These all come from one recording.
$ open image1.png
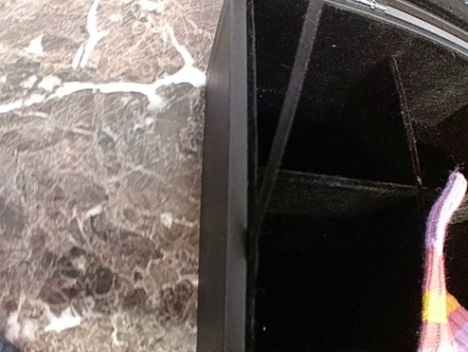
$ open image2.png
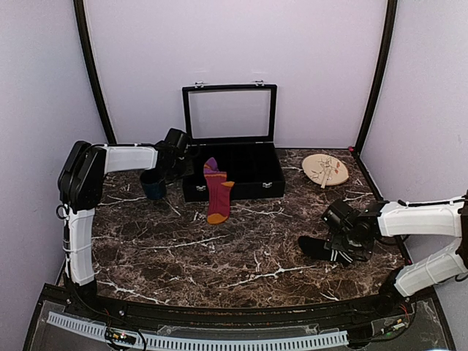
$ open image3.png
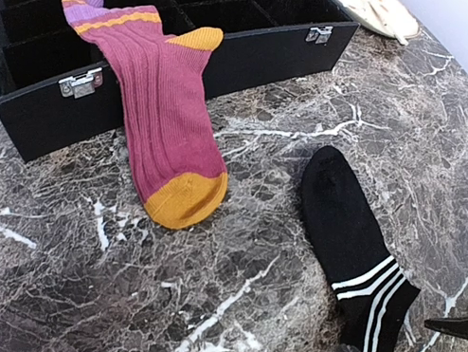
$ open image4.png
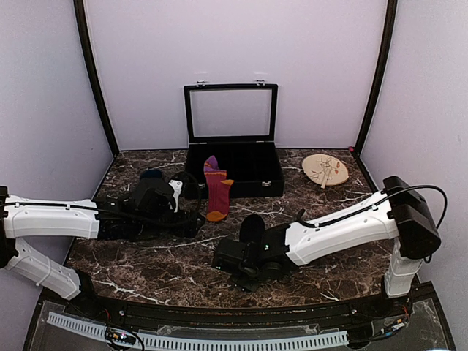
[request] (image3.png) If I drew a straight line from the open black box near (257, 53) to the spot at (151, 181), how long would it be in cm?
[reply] 14.8 cm
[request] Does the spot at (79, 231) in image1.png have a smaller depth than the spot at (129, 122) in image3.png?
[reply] Yes
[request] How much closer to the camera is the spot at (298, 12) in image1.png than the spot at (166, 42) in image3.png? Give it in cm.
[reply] 8.4 cm
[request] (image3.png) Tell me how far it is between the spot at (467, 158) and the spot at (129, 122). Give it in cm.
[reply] 43.0 cm
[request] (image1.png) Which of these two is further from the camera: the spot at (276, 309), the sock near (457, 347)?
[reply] The spot at (276, 309)
